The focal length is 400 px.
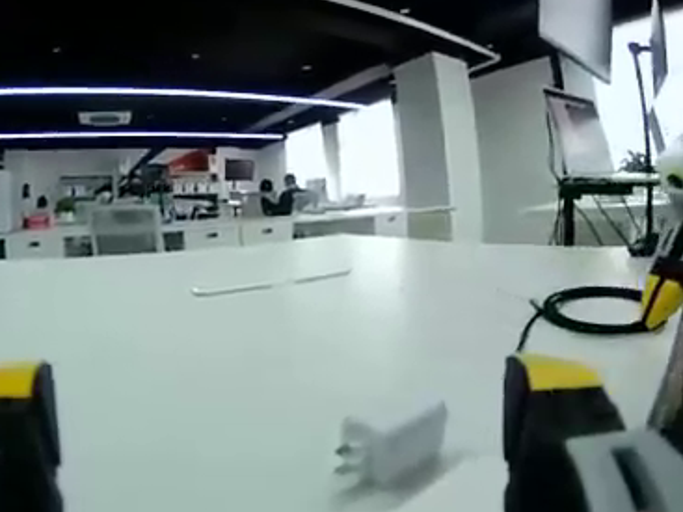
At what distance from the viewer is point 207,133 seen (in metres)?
5.68

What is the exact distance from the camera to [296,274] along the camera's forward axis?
754mm

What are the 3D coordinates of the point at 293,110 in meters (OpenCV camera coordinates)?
(-0.750, -2.326, 5.982)

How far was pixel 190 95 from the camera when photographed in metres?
5.00

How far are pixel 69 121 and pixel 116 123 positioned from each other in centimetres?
80.7

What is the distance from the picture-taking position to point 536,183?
15.615 ft

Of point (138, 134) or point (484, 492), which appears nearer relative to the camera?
point (484, 492)

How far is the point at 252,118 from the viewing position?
234.00 inches

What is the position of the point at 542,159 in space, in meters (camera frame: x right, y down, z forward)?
(2.735, -1.144, 4.658)

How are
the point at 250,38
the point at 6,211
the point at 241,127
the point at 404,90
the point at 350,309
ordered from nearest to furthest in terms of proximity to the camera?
the point at 350,309, the point at 6,211, the point at 250,38, the point at 404,90, the point at 241,127

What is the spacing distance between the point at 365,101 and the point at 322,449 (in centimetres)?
626.8

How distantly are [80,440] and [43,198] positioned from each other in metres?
6.44

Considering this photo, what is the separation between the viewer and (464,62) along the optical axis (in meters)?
4.83

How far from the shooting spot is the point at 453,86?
4.68 m

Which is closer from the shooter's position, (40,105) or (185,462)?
(185,462)

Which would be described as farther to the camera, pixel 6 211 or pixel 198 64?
pixel 198 64

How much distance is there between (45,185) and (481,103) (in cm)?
681.3

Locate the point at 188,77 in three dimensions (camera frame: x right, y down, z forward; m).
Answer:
(-1.973, -2.320, 4.480)

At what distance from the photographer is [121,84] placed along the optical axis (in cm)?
417.0

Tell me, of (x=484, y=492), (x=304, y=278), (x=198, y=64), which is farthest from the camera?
(x=198, y=64)

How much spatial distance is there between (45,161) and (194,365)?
6.41m

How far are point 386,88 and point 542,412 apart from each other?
6.30m

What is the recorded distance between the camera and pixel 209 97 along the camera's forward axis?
17.358 feet
